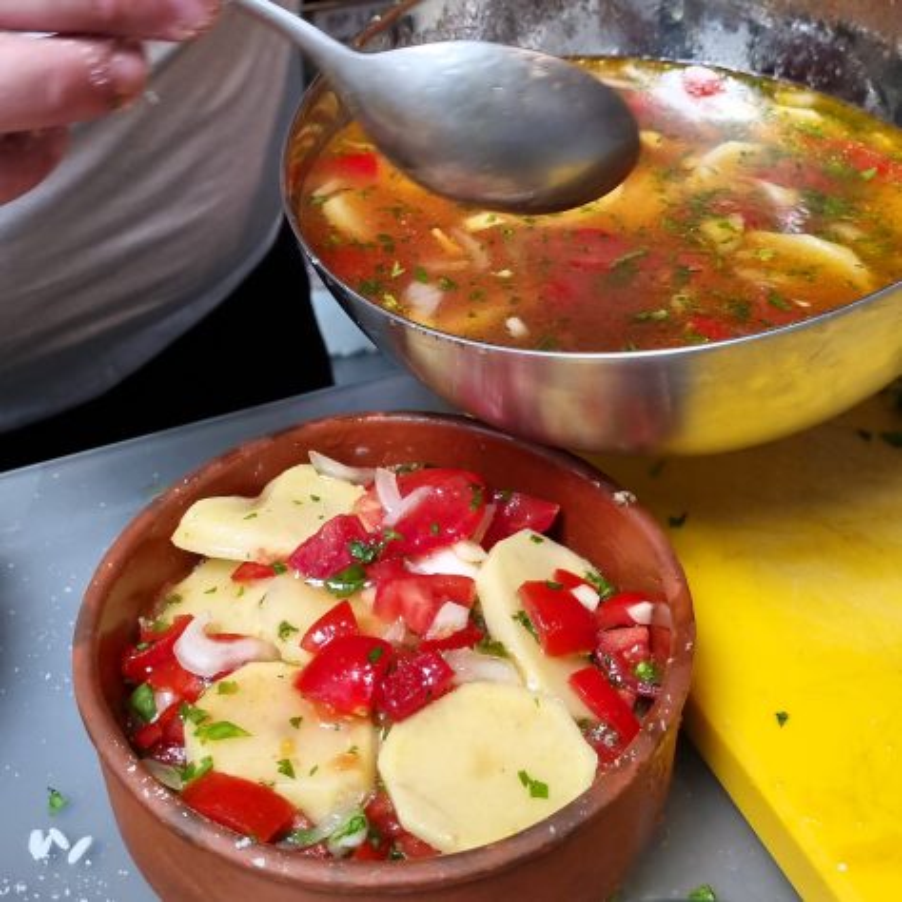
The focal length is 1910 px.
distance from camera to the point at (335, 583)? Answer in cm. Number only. 54.9
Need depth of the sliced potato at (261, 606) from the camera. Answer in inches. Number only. 21.4
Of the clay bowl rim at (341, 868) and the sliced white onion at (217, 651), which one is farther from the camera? sliced white onion
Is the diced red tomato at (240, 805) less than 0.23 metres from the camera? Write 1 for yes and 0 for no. 0
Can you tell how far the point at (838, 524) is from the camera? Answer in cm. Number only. 61.3
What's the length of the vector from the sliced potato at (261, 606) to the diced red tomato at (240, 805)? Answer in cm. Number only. 7.4
